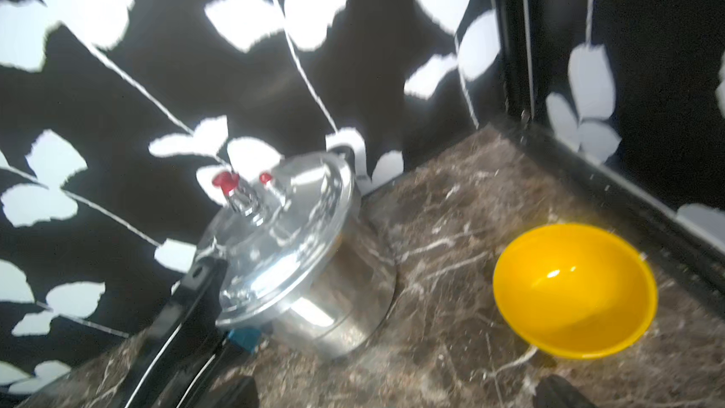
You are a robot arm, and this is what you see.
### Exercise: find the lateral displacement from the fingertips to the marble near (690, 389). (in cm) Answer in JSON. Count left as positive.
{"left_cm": -21.5}

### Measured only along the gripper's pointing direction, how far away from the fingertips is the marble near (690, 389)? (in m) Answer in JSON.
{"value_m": 0.073}

